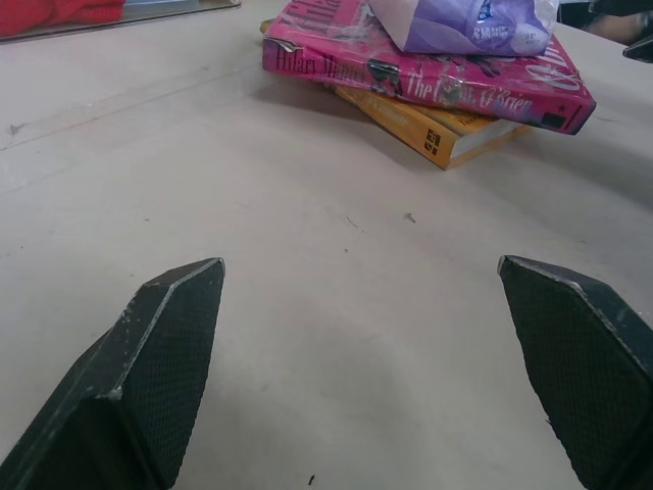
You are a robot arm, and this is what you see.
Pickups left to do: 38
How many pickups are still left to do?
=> 38 pickups
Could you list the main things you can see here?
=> Two books, a purple package, red fabric, gripper jaws
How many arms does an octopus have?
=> Eight
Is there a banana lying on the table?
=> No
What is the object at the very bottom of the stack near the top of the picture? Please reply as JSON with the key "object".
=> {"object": "yellow-orange book"}
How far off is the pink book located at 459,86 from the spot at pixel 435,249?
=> approximately 12.9 cm
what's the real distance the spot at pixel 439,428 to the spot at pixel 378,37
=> approximately 29.3 cm
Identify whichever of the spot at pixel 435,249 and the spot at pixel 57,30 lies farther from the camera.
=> the spot at pixel 57,30
